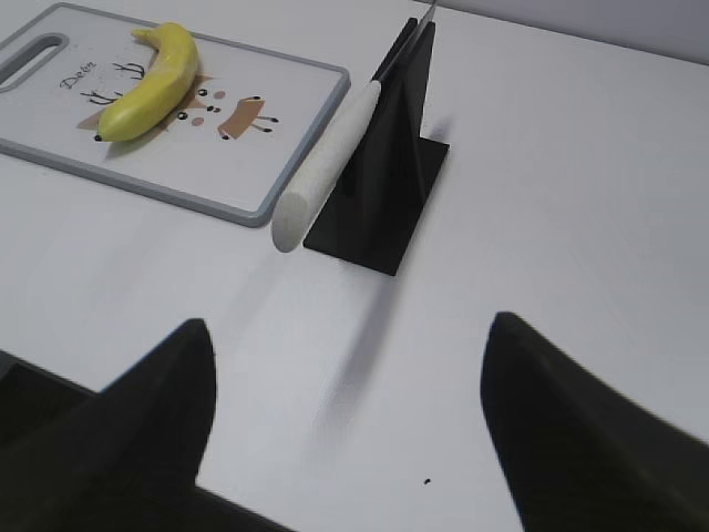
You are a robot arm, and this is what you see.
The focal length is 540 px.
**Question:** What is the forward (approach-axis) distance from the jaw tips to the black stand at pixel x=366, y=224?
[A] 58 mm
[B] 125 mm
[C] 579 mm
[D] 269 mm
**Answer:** [D]

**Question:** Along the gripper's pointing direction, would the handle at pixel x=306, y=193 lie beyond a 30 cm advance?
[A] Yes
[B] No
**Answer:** [B]

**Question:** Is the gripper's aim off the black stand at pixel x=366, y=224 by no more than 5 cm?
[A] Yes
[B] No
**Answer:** [B]

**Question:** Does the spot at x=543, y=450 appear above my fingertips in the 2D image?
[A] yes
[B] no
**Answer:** [B]

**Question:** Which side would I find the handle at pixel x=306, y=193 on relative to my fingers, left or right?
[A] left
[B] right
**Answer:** [A]

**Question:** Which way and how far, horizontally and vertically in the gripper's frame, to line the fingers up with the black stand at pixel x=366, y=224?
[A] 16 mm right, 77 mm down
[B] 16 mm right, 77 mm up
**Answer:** [A]

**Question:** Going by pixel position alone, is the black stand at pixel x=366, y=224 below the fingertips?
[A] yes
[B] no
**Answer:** [B]

